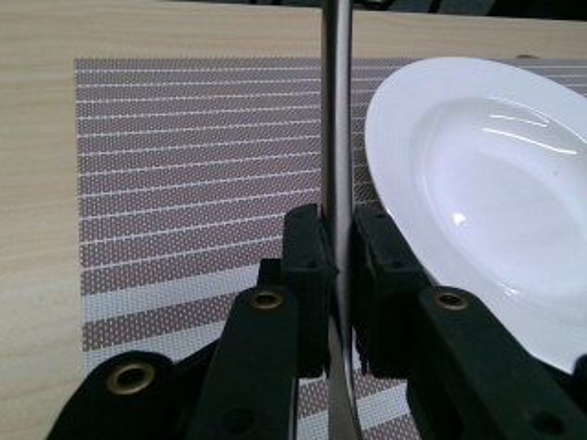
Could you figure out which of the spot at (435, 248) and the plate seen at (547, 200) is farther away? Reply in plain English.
The plate seen at (547, 200) is further.

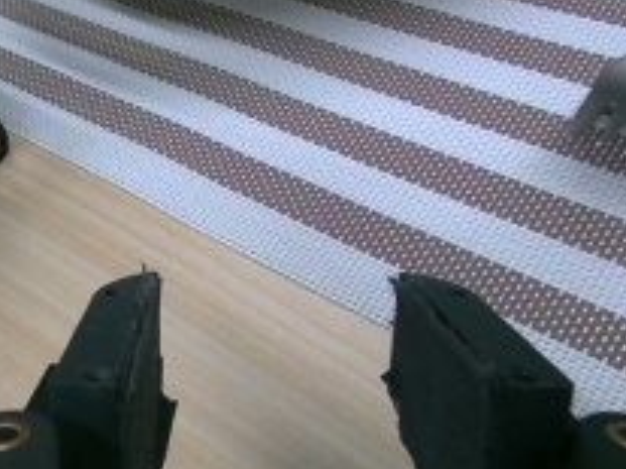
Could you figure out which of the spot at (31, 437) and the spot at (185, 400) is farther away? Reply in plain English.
The spot at (185, 400) is further.

